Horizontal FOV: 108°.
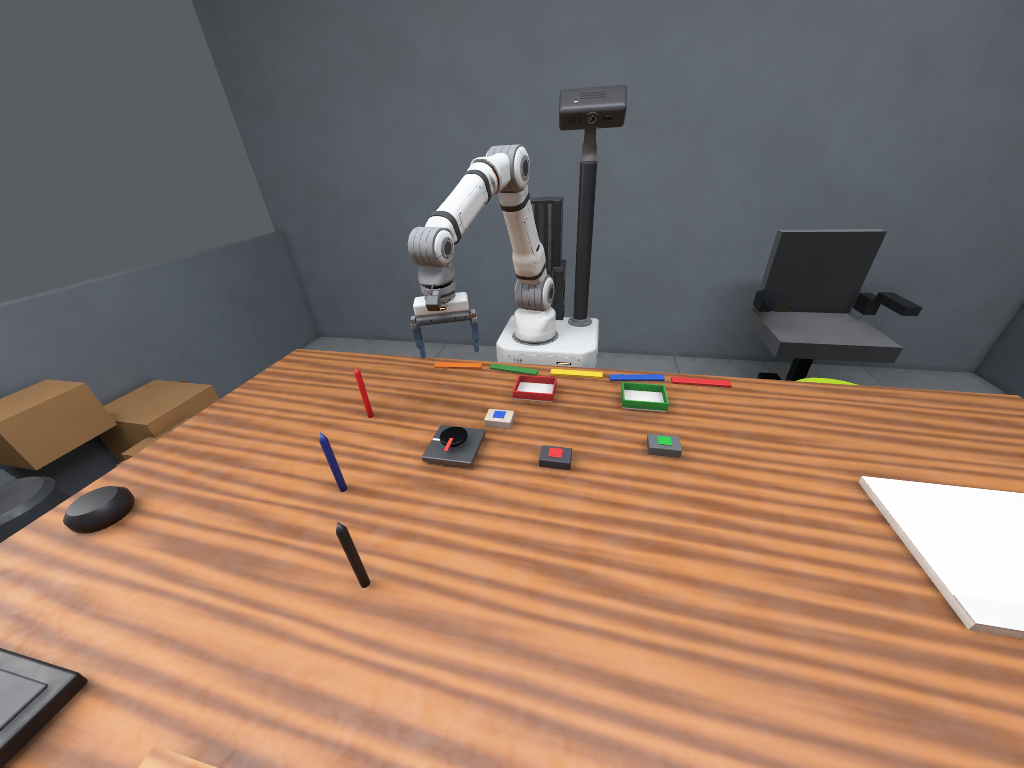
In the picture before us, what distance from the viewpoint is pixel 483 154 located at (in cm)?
233.5

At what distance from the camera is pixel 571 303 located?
8.938ft

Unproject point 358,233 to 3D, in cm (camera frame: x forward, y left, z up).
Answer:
(278.6, 115.1, 112.8)

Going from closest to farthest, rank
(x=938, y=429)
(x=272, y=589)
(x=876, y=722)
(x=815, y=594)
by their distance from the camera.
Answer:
(x=876, y=722), (x=815, y=594), (x=272, y=589), (x=938, y=429)

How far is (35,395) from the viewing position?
1552 millimetres

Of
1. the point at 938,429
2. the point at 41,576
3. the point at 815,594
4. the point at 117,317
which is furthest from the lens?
the point at 117,317

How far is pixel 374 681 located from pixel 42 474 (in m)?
2.307

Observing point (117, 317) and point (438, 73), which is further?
point (438, 73)

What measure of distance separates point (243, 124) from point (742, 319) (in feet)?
12.015

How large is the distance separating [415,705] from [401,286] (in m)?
2.835

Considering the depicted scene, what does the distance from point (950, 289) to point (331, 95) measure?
3934mm

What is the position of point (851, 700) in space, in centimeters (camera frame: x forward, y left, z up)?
(46.6, -42.6, -39.7)

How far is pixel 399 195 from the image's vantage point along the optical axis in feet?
8.452

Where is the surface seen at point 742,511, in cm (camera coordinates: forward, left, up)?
(71.0, -44.0, -24.4)

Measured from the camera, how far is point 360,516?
741 millimetres

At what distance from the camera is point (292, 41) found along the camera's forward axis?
87.89 inches

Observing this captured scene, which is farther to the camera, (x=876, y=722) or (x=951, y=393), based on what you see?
(x=951, y=393)

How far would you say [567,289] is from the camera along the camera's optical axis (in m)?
2.676

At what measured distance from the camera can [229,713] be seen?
19.07 inches

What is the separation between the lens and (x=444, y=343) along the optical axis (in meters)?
3.142

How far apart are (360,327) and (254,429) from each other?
240.3 centimetres

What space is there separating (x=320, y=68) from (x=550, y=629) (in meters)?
3.124

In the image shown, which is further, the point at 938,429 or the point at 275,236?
the point at 275,236
